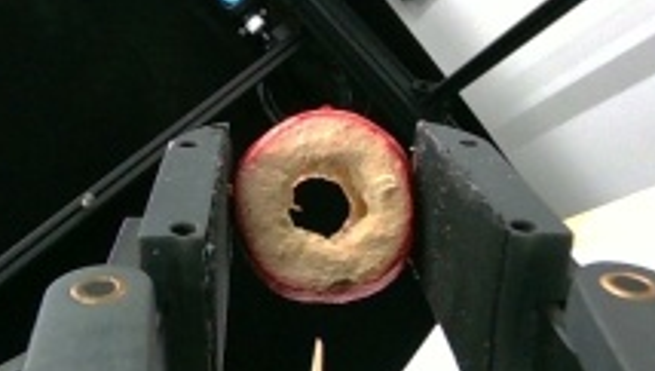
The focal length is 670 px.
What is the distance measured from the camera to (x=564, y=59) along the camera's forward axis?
5.634ft

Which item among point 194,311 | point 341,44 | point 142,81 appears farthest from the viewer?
point 341,44

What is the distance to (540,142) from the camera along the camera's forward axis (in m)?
1.88

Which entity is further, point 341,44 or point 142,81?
point 341,44

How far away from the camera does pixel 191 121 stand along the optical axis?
1.44m

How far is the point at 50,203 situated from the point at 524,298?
1.32 meters

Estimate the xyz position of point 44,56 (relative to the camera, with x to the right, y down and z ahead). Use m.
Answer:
(-0.595, -0.269, 1.332)

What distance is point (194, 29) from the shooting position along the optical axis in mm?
1525

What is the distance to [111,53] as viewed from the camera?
4.625ft

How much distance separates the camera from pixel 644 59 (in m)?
1.59

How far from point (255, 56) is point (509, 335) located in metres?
1.59

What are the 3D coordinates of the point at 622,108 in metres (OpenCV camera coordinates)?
(0.714, -0.190, 1.679)

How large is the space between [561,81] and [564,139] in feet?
0.55

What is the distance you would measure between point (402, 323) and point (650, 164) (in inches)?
29.04

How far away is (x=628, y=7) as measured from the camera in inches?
61.22

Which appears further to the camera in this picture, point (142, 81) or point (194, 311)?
point (142, 81)

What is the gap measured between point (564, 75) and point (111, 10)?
3.712ft

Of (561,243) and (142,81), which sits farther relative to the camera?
(142,81)

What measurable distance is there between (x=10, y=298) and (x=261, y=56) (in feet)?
2.64

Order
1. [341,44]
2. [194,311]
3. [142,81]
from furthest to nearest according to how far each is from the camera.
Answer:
[341,44] > [142,81] > [194,311]

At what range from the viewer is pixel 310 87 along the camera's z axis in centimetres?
165.9

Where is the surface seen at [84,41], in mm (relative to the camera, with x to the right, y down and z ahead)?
(-528, -312, 1383)

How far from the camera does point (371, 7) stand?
5.280 ft
